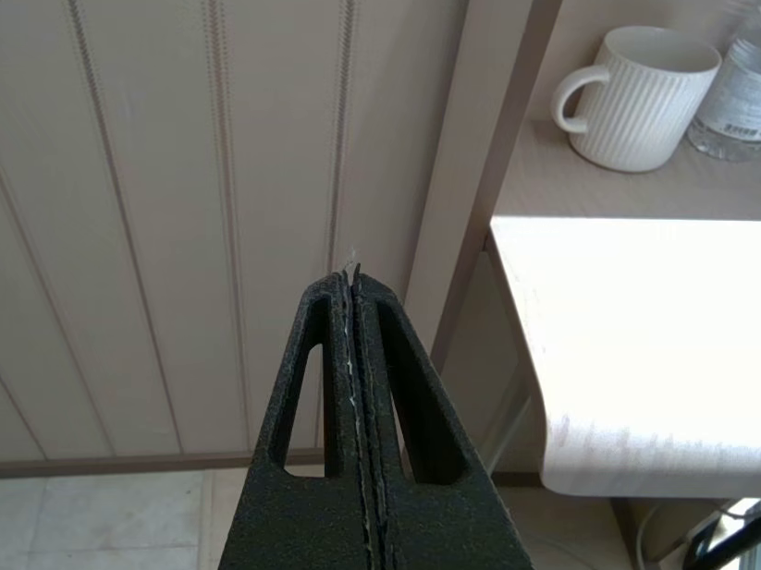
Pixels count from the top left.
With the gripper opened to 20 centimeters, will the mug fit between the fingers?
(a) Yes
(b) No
a
